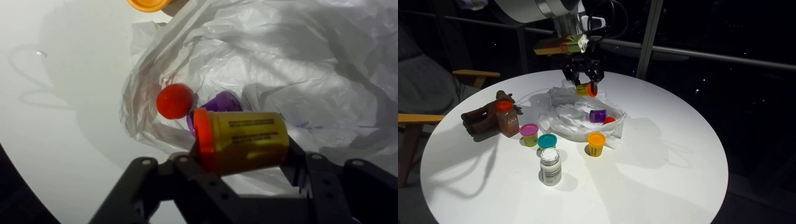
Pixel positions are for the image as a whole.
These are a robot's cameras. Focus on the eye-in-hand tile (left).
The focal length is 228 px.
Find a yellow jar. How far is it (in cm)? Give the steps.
Pixel: (249, 139)
Opposite edges: (197, 142), (289, 142)
Size in pixels = 289 − 197 = 92 px
True size ≈ 5.8 cm
Distance = focal length × true size / size in pixels = 228 × 5.8 / 92 = 14.4 cm
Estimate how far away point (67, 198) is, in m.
0.478
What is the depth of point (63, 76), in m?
0.340
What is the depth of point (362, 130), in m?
0.267
